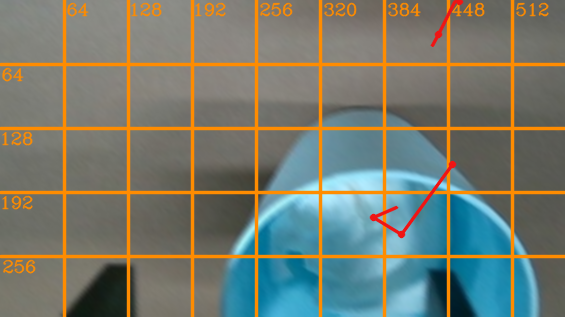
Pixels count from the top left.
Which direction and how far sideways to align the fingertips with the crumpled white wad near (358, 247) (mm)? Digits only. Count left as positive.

-24

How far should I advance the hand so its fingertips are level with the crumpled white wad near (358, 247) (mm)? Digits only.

35

